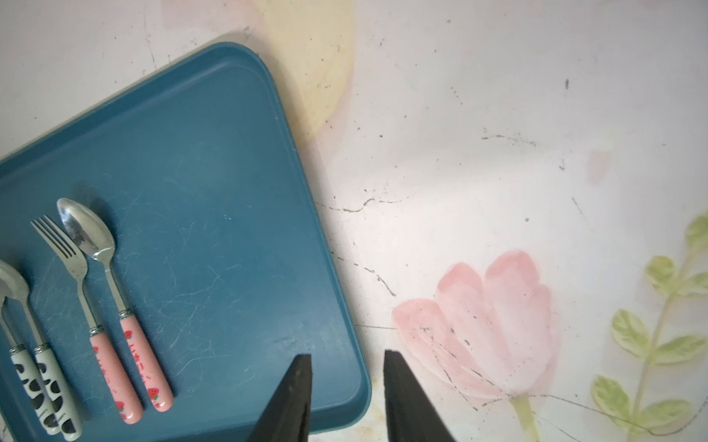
Less than 40 cm between the lens and the point at 644,383? Return JSON.
=> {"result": true}
Do you think the point at 423,123 or the point at 297,404 is closer to the camera? Return JSON.
=> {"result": "point at 297,404"}
Which of the point at 84,151 and the point at 254,431 is the camera farther from? Return JSON.
=> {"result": "point at 84,151"}
How far away does the point at 174,357 sit from the point where this was shot, in centimetres? A rough figure will do. Return JSON.
=> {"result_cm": 22}
